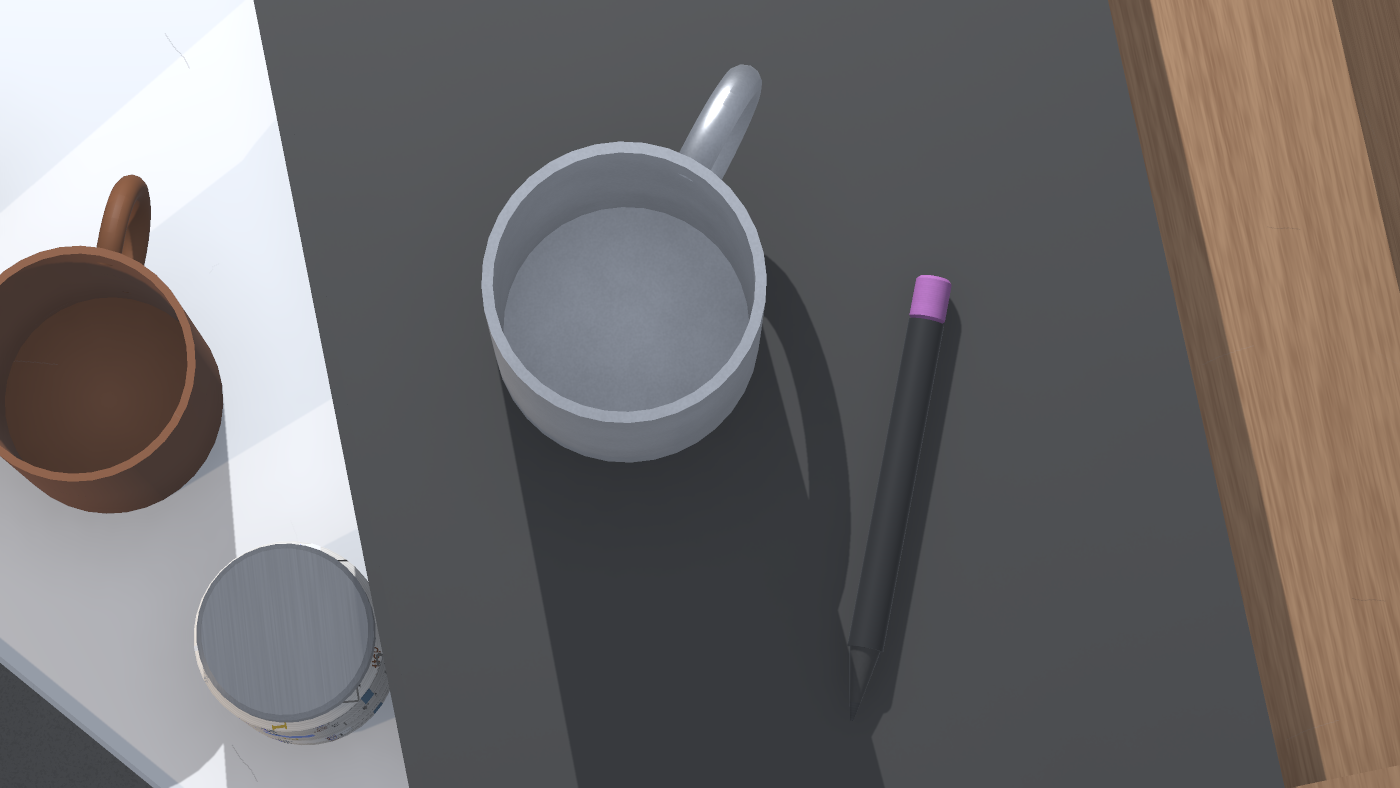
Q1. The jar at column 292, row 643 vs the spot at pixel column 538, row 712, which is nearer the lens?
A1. the spot at pixel column 538, row 712

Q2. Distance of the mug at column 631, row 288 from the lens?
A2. 4.2 feet

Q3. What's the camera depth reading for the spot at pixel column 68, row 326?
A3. 5.8 feet

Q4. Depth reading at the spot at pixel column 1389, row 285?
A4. 4.7 feet

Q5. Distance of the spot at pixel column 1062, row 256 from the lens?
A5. 4.2 feet

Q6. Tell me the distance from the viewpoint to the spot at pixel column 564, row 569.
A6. 4.1 feet

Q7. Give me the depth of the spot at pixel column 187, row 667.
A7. 5.7 feet

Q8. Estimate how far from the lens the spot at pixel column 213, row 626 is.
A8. 5.4 feet

